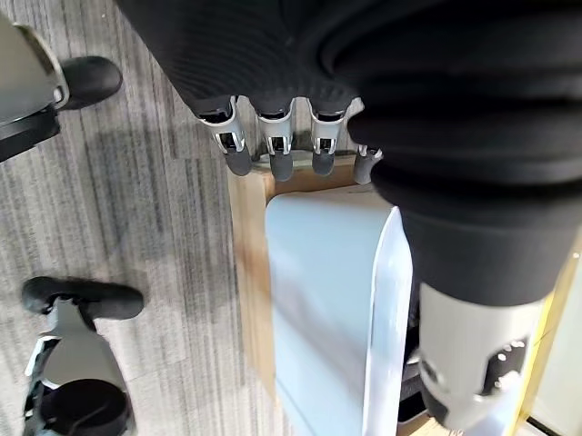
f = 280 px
Which is closer to where the photo was taken from, pixel (269,49) or pixel (106,348)?
[1] pixel (269,49) [2] pixel (106,348)
1
Find the distance between pixel (130,153) and the camera.
[1] 30.9cm [2] 50.8cm
2
Tell me how far into the scene pixel (62,228) sits, measured from the camera.
[1] 49.4cm [2] 25.8cm
1
Who is nearer to the camera, pixel (340,103) or pixel (203,193)?
[1] pixel (203,193) [2] pixel (340,103)
2
Distance of pixel (15,328) from the lens?
[1] 30.3cm [2] 11.3cm [3] 18.5cm [4] 49.5cm
4
